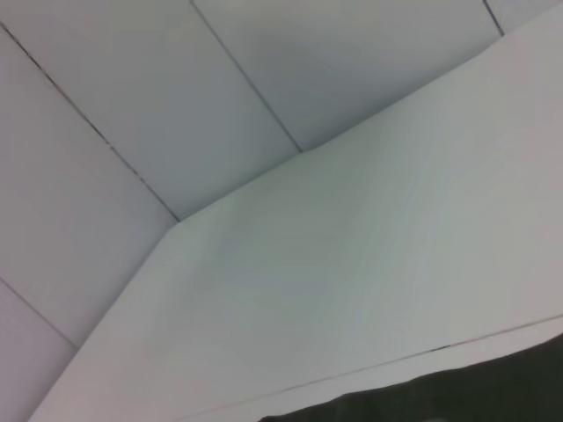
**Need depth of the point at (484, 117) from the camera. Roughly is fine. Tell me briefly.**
Roughly 640 millimeters.

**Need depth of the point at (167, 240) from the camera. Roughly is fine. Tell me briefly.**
Roughly 1157 millimeters.

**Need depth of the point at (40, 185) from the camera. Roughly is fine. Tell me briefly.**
Roughly 1030 millimeters.

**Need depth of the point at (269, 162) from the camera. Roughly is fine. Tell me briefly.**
Roughly 1066 millimeters.

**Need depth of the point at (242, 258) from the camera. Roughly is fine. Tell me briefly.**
Roughly 789 millimeters.

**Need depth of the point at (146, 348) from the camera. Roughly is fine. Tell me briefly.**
Roughly 751 millimeters.

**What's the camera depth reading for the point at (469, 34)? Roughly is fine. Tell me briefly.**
Close to 810 millimeters.

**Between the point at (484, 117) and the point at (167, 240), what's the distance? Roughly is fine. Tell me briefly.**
About 735 millimeters apart.

